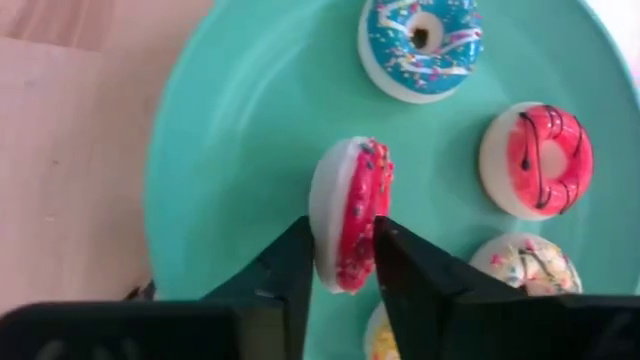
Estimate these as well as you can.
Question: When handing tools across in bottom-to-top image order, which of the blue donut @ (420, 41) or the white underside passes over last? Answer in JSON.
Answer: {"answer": "the blue donut"}

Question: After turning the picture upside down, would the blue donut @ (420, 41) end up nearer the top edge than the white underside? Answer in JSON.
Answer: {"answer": "no"}

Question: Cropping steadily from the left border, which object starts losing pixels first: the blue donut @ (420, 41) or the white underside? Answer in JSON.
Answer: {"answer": "the white underside"}

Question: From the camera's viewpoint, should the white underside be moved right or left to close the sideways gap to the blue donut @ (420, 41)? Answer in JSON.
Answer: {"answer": "right"}

